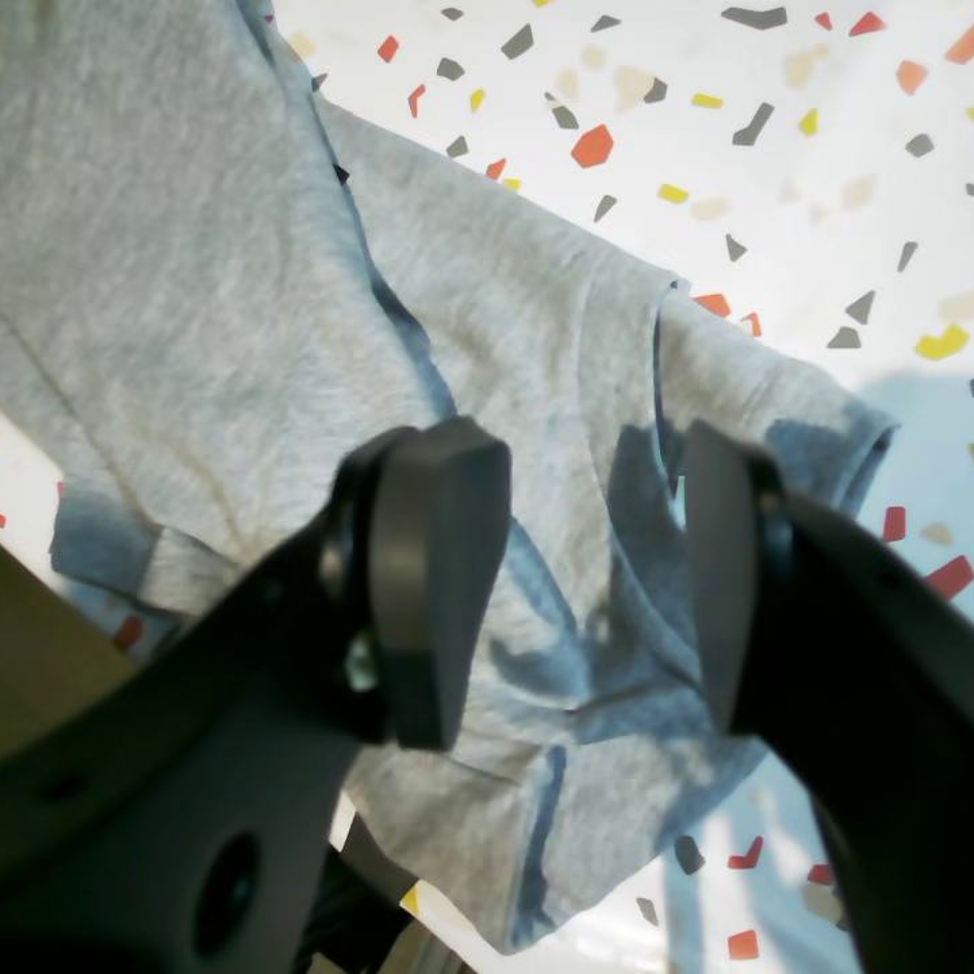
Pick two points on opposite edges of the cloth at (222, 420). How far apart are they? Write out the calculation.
Physical size: about 17.7 cm
Edges: (88, 580), (444, 159)
Size in the image = sqrt((444 - 88)^2 + (580 - 159)^2) = 551 px
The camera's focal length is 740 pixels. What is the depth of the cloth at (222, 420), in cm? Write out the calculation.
Distance from the camera = focal length * physical size / size in the image = 740 * 17.7 / 551 = 23.8 cm
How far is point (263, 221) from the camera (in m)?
0.241
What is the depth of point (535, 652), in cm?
19.8
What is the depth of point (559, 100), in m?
0.223
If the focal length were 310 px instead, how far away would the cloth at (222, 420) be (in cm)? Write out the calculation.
Distance from the camera = focal length * physical size / size in the image = 310 * 17.7 / 551 = 10.0 cm
